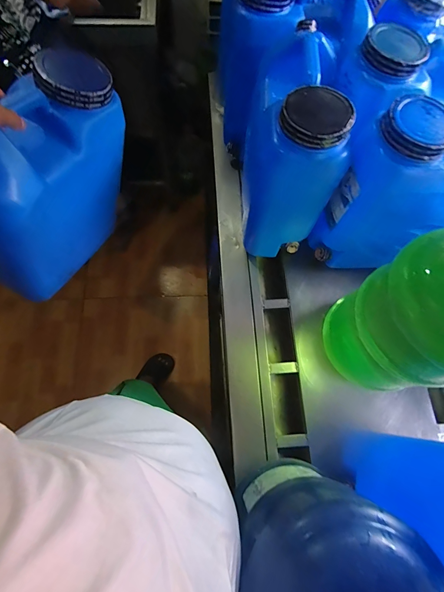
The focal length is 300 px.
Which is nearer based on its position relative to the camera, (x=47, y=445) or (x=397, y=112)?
(x=47, y=445)

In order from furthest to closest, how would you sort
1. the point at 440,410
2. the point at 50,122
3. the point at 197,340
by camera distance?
the point at 197,340, the point at 440,410, the point at 50,122

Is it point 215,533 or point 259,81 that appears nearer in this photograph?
point 215,533

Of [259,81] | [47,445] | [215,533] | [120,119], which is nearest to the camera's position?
[47,445]

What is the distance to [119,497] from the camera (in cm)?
21.3

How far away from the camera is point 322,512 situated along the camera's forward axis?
1.270ft

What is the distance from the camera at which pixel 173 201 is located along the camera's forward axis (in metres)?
1.600

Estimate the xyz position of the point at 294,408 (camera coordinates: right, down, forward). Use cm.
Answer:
(18.8, 29.2, 78.1)

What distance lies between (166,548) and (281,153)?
57.0cm

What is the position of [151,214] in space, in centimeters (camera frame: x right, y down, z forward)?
(-36.7, -42.8, 157.5)

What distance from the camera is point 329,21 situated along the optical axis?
722 millimetres

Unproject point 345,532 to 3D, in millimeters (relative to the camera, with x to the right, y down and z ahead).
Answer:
(149, 285, 363)

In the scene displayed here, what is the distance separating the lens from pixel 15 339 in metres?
1.428

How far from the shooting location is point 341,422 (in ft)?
2.513

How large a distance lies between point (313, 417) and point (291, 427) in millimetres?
64

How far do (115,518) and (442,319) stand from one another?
19.97 inches

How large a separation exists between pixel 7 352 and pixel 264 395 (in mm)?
1285

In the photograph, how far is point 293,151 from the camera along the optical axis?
529mm

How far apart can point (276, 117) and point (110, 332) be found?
1204 mm

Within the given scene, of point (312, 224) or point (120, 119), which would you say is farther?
point (312, 224)

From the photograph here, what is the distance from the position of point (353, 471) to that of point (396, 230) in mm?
523

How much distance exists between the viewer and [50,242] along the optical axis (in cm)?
58.1

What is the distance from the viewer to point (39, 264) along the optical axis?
59.1cm
